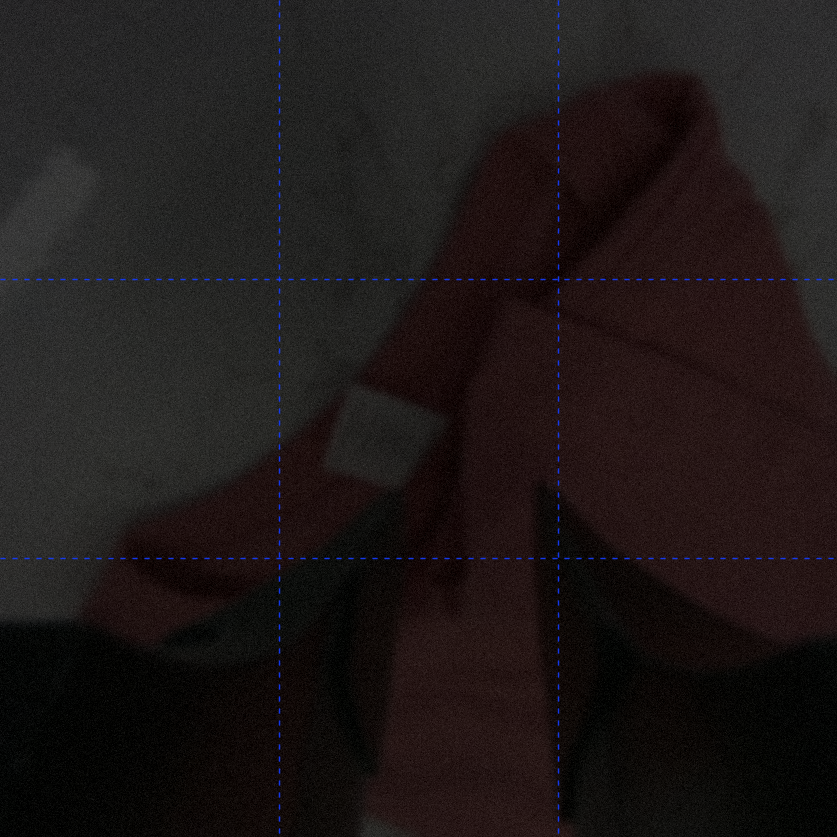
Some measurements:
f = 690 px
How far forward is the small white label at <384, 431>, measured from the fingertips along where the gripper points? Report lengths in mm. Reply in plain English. About 42mm.
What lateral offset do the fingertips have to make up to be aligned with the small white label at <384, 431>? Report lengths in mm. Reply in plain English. 23mm left, approximately.
